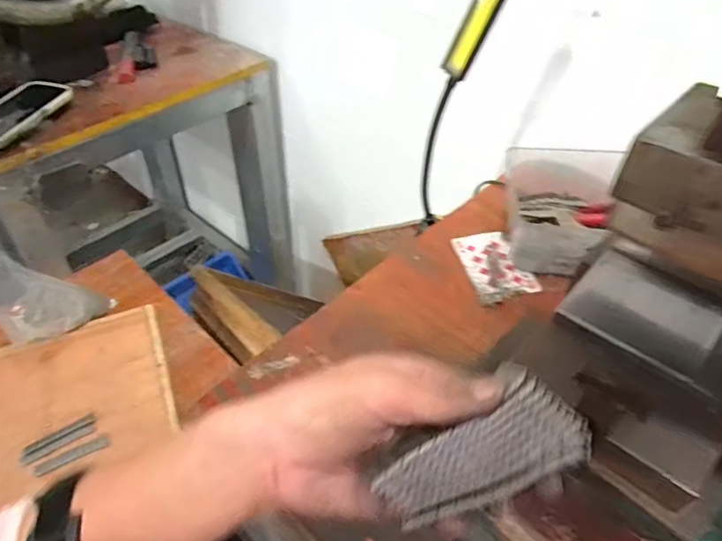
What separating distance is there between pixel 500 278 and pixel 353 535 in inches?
10.73

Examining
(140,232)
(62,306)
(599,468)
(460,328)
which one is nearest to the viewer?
(599,468)

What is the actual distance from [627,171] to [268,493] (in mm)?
230

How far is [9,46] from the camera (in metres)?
0.81

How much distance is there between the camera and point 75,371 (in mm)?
684

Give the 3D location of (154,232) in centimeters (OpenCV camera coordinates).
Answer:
(-68.1, -12.5, 162.7)

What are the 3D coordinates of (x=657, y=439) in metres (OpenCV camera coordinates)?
(0.149, 0.086, 0.274)

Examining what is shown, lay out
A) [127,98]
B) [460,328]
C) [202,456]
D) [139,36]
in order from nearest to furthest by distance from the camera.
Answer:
[202,456] → [460,328] → [127,98] → [139,36]

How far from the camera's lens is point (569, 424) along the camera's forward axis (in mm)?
223

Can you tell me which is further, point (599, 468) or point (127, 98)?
point (127, 98)

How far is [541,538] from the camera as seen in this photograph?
0.33m

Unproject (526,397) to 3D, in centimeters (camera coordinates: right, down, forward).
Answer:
(7.0, 5.4, 22.6)

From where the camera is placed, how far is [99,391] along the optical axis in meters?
0.66

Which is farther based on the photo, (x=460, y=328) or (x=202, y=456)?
(x=460, y=328)

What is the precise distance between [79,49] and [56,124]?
0.16 metres

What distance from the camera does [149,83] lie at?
0.83 metres

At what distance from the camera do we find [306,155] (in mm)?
1075

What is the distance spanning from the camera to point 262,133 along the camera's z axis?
0.99 meters

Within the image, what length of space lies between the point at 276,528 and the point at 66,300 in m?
0.47

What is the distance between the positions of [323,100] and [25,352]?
2.230 feet

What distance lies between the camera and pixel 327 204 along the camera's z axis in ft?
3.78

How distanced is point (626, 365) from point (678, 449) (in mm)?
47
